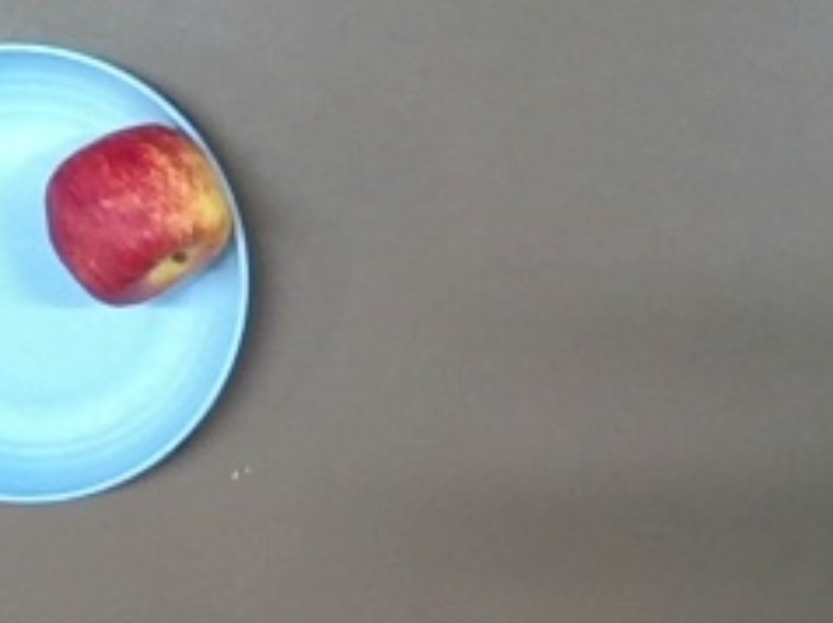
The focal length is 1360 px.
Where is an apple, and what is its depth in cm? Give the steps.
Location: (138, 201)
Edges: (56, 253), (218, 172)
Size in the image = √((218 − 56)² + (253 − 172)²) = 181 px
Real size ≈ 7.3 cm
Depth = focal length × real size / size in the image = 1360 × 7.3 / 181 = 54.9 cm
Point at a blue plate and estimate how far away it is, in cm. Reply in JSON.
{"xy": [12, 390], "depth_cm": 60.9}
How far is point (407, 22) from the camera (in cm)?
58.4
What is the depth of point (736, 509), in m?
0.61
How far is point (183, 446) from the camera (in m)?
0.62
